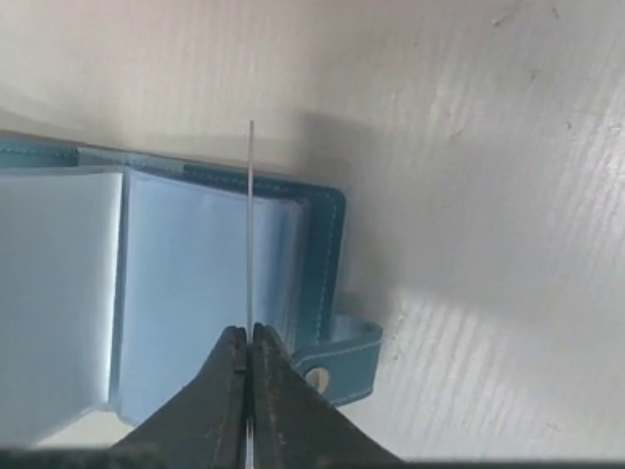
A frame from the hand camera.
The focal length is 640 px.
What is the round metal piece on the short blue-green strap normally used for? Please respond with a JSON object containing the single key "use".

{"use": "fastening the strap closed"}

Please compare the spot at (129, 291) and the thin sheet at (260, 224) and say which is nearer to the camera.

The thin sheet at (260, 224).

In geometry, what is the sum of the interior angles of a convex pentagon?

The interior angles of a convex pentagon sum to 540 degrees.

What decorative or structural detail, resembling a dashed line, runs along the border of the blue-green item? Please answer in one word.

Stitching

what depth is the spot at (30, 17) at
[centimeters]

23.3 centimetres.

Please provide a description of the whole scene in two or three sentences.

A blue-green case with pale, translucent panels lies open on a light-coloured surface, with a short strap at its lower right corner. Dark gripper fingers enter from the bottom of the view, and a thin, straight rod extends upward from between them. Soft shadows fall across the surface around the case.

